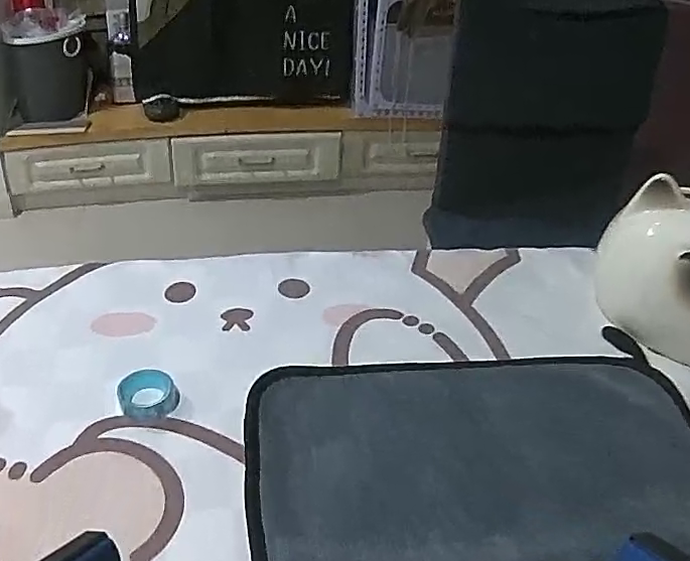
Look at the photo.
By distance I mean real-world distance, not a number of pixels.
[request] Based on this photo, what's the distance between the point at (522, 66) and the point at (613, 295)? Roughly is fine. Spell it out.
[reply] Seven hundred ten millimetres.
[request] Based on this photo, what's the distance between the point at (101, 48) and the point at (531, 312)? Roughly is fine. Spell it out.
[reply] One thousand nine hundred fourteen millimetres.
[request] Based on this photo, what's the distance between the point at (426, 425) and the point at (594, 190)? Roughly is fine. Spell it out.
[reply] One thousand nine millimetres.
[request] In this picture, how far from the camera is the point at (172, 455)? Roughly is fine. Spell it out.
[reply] Four hundred thirty-six millimetres.
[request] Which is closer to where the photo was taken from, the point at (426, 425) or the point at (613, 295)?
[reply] The point at (426, 425).
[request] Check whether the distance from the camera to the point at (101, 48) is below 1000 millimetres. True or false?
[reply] False.
